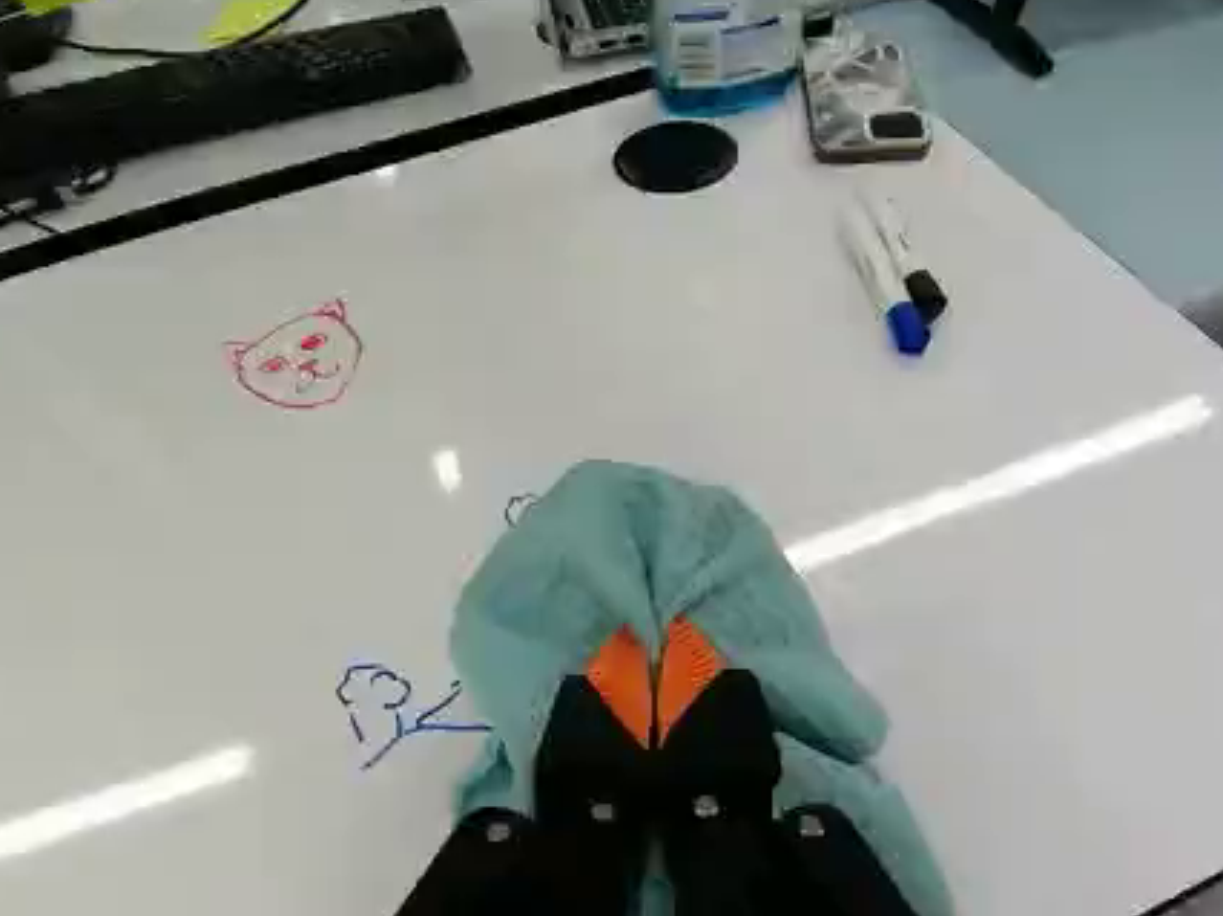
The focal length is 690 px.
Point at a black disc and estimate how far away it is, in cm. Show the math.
Pixel: (676, 156)
Edge pixels: (615, 156), (736, 156)
Apparent size = 736 - 615 = 121 px
Actual size ≈ 8.7 cm
Depth = focal length * actual size / apparent size = 690 * 8.7 / 121 = 49.6 cm
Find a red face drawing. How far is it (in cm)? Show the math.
Pixel: (300, 366)
Edge pixels: (243, 387), (358, 340)
Apparent size = sqrt((358 - 243)^2 + (387 - 340)^2) = 124 px
Actual size ≈ 7.1 cm
Depth = focal length * actual size / apparent size = 690 * 7.1 / 124 = 39.5 cm
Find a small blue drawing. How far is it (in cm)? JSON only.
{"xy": [377, 696], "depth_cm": 29.8}
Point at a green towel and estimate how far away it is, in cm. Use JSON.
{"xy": [555, 578], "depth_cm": 17.6}
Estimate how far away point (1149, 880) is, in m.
0.240
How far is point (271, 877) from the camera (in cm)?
26.2
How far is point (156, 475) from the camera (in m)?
0.373
